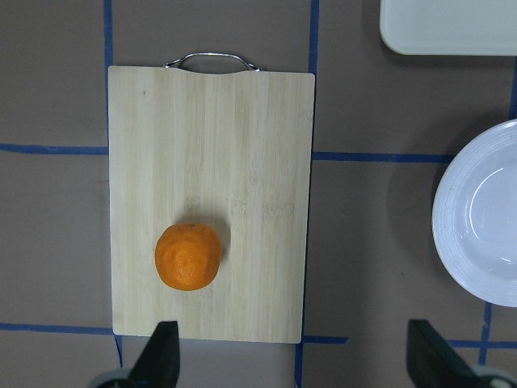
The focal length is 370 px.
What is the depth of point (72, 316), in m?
0.497
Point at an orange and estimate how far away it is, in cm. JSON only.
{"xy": [189, 250], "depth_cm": 40.0}
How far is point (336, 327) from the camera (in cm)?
48.8
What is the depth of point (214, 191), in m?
0.458
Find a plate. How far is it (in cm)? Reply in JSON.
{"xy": [474, 206], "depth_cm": 45.1}
